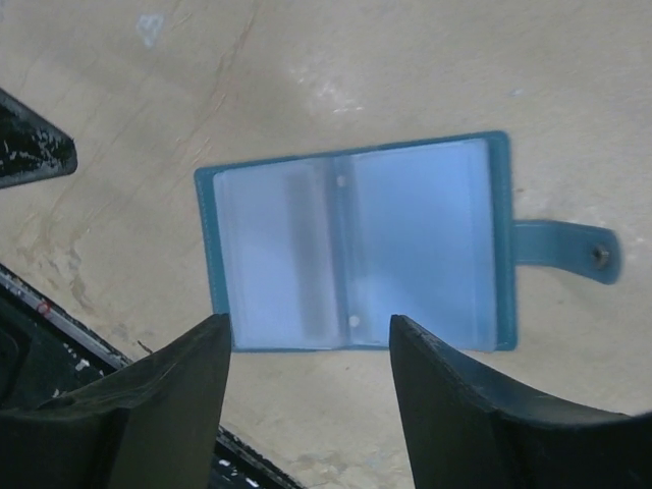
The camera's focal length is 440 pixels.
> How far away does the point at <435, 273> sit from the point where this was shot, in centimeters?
The camera is 20.7 centimeters from the point at <435, 273>.
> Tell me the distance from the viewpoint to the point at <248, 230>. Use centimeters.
Roughly 23.1 centimeters.
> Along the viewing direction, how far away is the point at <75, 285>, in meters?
0.274 meters or so.
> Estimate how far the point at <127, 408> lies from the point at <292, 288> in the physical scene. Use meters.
I'd say 0.165 meters.
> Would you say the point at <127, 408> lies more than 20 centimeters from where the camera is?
no
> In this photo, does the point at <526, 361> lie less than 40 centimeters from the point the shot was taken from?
yes
